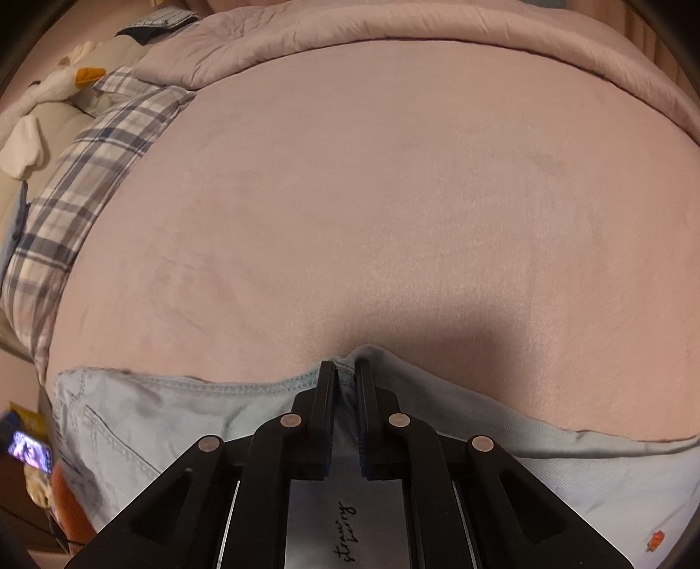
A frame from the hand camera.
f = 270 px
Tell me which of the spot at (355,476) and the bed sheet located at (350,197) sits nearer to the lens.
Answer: The spot at (355,476).
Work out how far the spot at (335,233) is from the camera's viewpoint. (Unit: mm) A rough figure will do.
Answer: Approximately 148 millimeters.
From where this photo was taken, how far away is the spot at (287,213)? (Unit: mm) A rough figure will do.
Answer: Approximately 165 millimeters.
